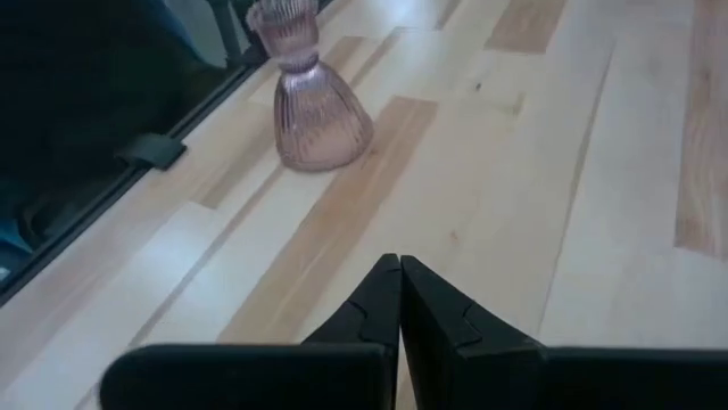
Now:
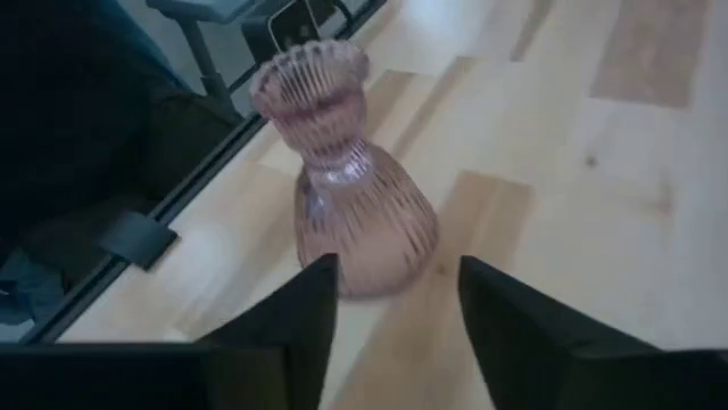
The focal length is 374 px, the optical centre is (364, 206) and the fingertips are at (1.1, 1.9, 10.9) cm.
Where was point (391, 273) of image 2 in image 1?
[340, 154]
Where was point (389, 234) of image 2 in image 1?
[338, 127]
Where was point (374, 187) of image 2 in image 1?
[329, 92]
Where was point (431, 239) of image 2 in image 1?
[367, 136]
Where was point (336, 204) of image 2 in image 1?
[302, 101]
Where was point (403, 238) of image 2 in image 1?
[348, 131]
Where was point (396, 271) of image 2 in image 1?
[343, 152]
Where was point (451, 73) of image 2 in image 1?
[391, 38]
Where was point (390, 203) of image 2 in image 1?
[340, 106]
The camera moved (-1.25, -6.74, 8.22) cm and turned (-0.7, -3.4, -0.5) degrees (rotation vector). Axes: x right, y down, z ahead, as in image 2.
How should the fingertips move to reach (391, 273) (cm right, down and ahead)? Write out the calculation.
Match in image 1: (340, 154)
Lens distortion: small
Corrected for the turn = (340, 154) rotated by (0.7, 3.4, 0.5) degrees = (363, 149)
Disparity in y = 149 − 273 = -124 px
Pixels from centre = 149 − 206 = -57 px
Depth = (focal length × move down − pixels from centre × move ahead) / disparity = (374 × (-6.74) − (-57) × 8.22) / (-124) = (-2520.76 − (-468.54)) / (-124) = -2052.22 / (-124) = 16.6 cm
Right of the camera = (x − centre x) × depth / focal length = (391 − 364) × 16.6 / 374 = 1.2 cm
Down from the camera = (y − centre y) × depth / focal length = (273 − 206) × 16.6 / 374 = 3.0 cm
Offset = (right, down, depth) − fingertips = (1.2, 3.0, 16.6) − (1.1, 1.9, 10.9) = (0.1, 1.1, 5.7) cm
Would the fingertips close on that exact spot? no
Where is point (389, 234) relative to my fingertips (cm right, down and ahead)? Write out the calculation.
Match in image 1: (338, 127)
Lens distortion: small
Corrected for the turn = (338, 127) rotated by (0.7, 3.4, 0.5) degrees = (361, 122)
Disparity in y = 122 − 234 = -112 px
Pixels from centre = 122 − 206 = -84 px
Depth = (focal length × move down − pixels from centre × move ahead) / disparity = (374 × (-6.74) − (-84) × 8.22) / (-112) = (-2520.76 − (-690.48)) / (-112) = -1830.28 / (-112) = 16.3 cm
Right of the camera = (x − centre x) × depth / focal length = (389 − 364) × 16.3 / 374 = 1.1 cm
Down from the camera = (y − centre y) × depth / focal length = (234 − 206) × 16.3 / 374 = 1.2 cm
Offset = (right, down, depth) − fingertips = (1.1, 1.2, 16.3) − (1.1, 1.9, 10.9) = (0.0, -0.7, 5.4) cm
Would the fingertips close on that exact spot? no
